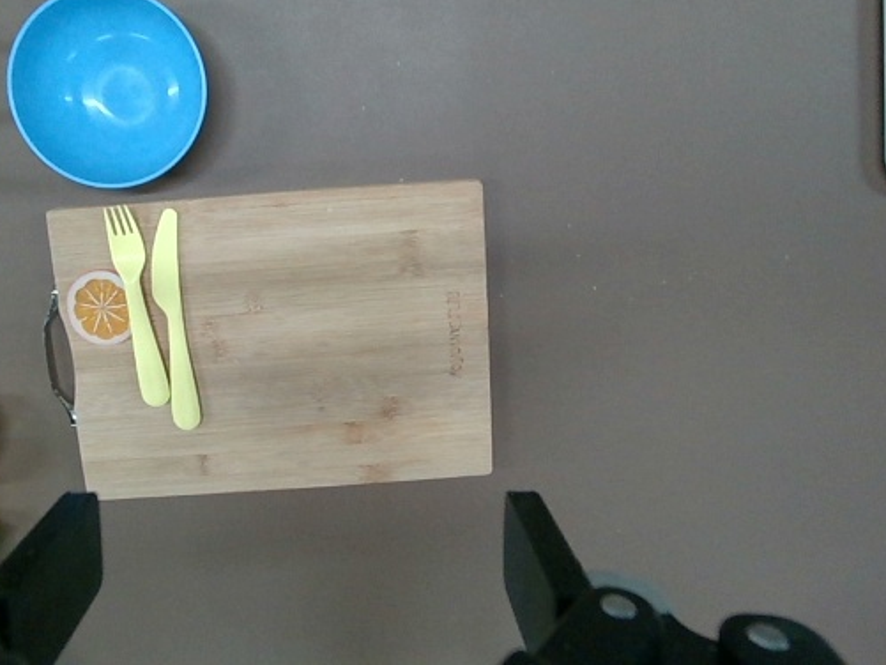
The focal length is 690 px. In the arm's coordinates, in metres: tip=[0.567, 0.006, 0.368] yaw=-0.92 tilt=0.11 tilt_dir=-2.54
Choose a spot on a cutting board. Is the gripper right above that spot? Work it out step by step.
Cutting board: at (335, 303)
Spot straight below the gripper: (335, 238)
Error right in the picture: about -0.002 m
Error up in the picture: about -0.050 m
Picture right, in the arm's axes = (cos(yaw), sin(yaw)) = (cos(-0.92), sin(-0.92)) = (0.606, -0.796)
Picture up, in the arm's axes = (-sin(yaw), cos(yaw)) = (0.796, 0.606)
Move = error right * picture right + error up * picture up = -0.002 * (0.606, -0.796) + (-0.050) * (0.796, 0.606) = (-0.041, -0.029) m
New position = tip + move = (0.567, 0.006) + (-0.041, -0.029) = (0.526, -0.023) m
Distance to move = sqrt((-0.041)^2 + (-0.029)^2) = 0.050 m
Lined up (within 0.02 m)? 0.050 >= 0.02, so no
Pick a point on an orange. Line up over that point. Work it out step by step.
Orange: at (96, 306)
Spot straight below the gripper: (335, 238)
Error right in the picture: about -0.185 m
Error up in the picture: about -0.049 m
Picture right, in the arm's axes = (cos(yaw), sin(yaw)) = (cos(-0.92), sin(-0.92)) = (0.606, -0.796)
Picture up, in the arm's axes = (-sin(yaw), cos(yaw)) = (0.796, 0.606)
Move = error right * picture right + error up * picture up = -0.185 * (0.606, -0.796) + (-0.049) * (0.796, 0.606) = (-0.151, 0.118) m
New position = tip + move = (0.567, 0.006) + (-0.151, 0.118) = (0.416, 0.124) m
Distance to move = sqrt((-0.151)^2 + 0.118^2) = 0.192 m
Already lined up (within 0.02 m)? 0.192 >= 0.02, so no
